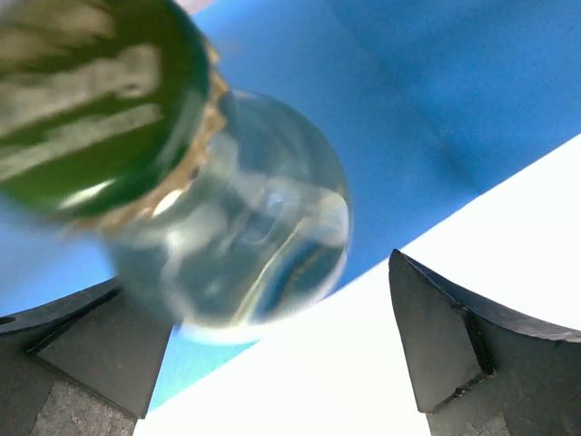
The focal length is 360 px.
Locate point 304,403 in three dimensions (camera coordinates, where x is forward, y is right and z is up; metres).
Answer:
(0.185, 0.003, -0.098)

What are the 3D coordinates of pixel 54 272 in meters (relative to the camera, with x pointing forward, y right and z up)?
(0.198, -0.136, -0.032)

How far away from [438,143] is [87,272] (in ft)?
0.680

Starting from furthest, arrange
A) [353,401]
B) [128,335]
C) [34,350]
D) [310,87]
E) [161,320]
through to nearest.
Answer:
1. [310,87]
2. [353,401]
3. [161,320]
4. [128,335]
5. [34,350]

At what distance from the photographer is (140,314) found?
110 mm

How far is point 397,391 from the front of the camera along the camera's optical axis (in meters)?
0.183

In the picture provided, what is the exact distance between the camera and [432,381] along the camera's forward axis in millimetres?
99

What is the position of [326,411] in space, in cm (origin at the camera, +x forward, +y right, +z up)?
(18.3, 1.5, -10.1)

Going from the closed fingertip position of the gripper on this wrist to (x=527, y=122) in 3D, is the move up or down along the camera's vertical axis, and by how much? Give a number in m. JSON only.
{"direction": "up", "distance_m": 0.055}

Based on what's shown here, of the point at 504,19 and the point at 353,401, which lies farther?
the point at 353,401

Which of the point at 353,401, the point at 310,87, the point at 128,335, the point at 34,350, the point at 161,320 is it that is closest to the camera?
the point at 34,350

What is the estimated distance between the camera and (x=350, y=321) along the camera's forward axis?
7.54 inches

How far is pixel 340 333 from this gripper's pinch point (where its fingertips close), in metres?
0.067

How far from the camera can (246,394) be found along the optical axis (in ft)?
0.616

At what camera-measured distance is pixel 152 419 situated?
0.188 meters

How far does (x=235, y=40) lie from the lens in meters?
0.220

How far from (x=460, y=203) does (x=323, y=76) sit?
106 millimetres

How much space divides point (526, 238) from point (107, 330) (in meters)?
0.202

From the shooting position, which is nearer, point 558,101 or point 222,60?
point 558,101

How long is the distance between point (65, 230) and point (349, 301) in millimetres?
166

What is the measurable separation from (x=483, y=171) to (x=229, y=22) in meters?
0.175

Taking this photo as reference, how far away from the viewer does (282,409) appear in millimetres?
185

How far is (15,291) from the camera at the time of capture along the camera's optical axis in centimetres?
19.8

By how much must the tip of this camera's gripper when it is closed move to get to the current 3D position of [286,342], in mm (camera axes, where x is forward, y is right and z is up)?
(42, -1, -50)

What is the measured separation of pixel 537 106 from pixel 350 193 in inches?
3.64

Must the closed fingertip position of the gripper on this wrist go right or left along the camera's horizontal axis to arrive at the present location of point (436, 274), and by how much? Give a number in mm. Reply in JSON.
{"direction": "right", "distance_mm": 50}

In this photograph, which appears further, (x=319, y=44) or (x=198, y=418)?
(x=319, y=44)
